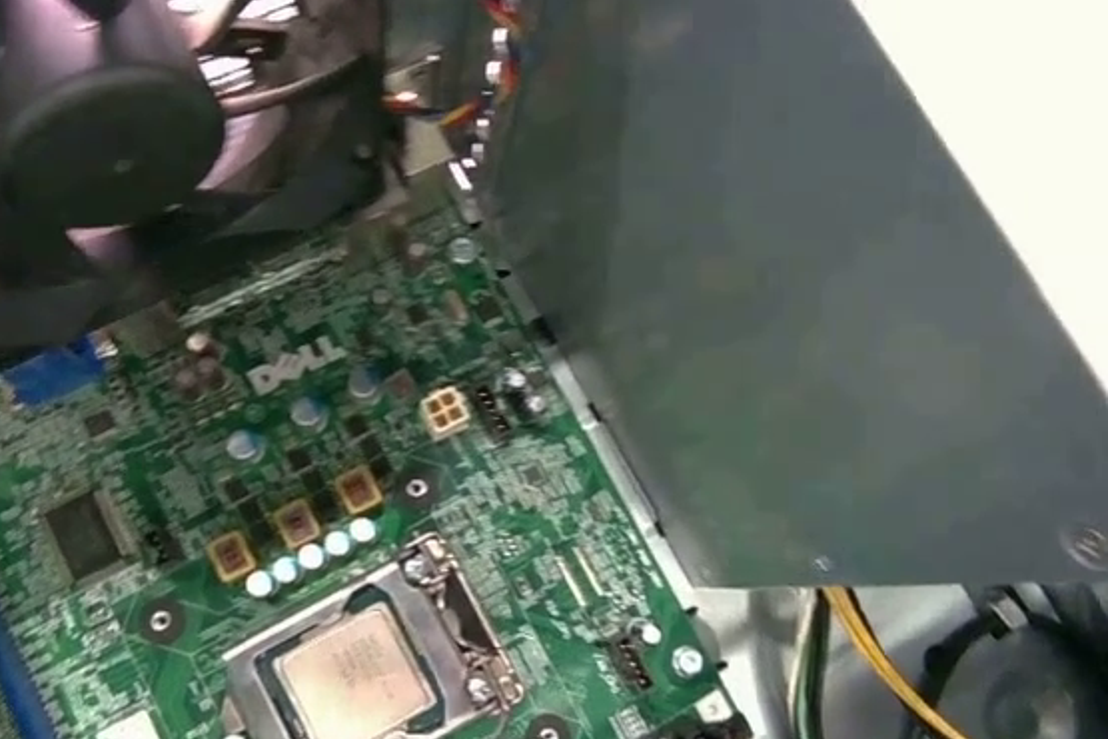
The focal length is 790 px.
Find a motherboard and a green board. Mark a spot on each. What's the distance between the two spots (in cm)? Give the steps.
Motherboard: pixel (204, 598), depth ≈ 20.7 cm
Green board: pixel (524, 506), depth ≈ 22.0 cm
Difference in the image plane ≈ 8.8 cm
Depth difference = 22.0 - 20.7 = 1.3 cm
Distance = sqrt(difference in the image plane^2 + depth difference^2) = sqrt(8.8^2 + 1.3^2) = 8.9 cm
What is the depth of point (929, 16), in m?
0.091
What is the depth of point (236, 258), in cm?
17.6
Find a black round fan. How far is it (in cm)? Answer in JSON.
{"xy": [36, 142], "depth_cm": 11.2}
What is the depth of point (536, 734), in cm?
20.9
